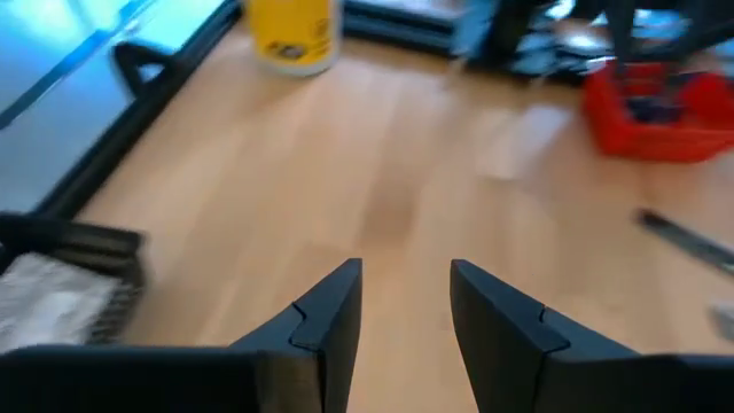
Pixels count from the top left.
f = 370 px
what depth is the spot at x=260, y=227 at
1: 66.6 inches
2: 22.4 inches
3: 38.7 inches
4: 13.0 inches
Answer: 4
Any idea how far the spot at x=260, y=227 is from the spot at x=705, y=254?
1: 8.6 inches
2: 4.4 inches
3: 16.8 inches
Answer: 3
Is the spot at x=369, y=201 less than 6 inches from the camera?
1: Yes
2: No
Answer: 2
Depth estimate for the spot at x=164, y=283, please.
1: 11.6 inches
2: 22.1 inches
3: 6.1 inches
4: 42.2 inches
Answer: 1
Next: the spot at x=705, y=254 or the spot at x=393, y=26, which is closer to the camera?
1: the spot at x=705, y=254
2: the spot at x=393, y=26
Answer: 1
